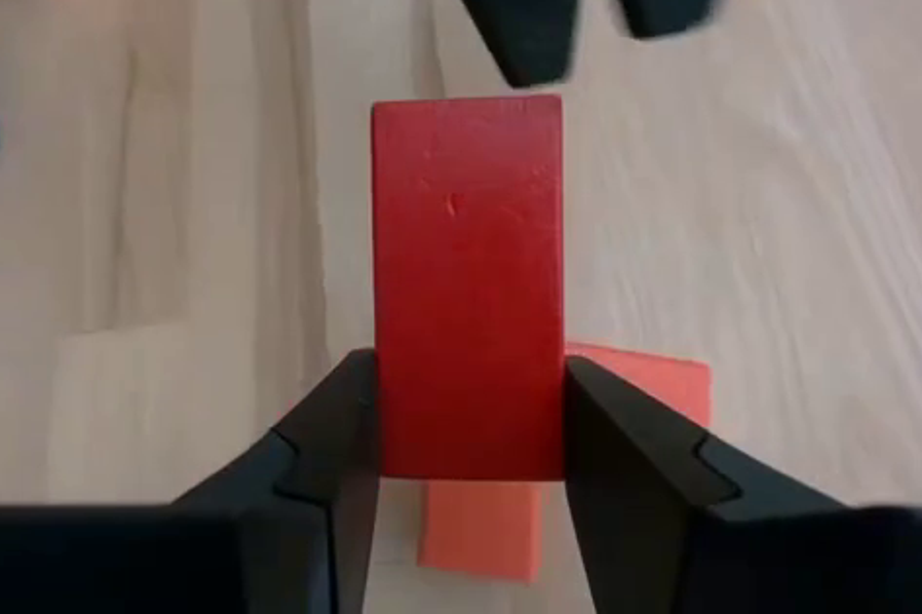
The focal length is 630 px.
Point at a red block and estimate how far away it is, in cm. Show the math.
Location: (468, 283)
Edges: (466, 100), (470, 478)
Span in pixels = √((470 − 466)² + (478 − 100)²) = 378 px
Actual span ≈ 5.8 cm
Depth = focal length × actual span / span in pixels = 630 × 5.8 / 378 = 9.7 cm
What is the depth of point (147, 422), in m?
0.199
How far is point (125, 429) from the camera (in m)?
0.199
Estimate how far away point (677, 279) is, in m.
0.196
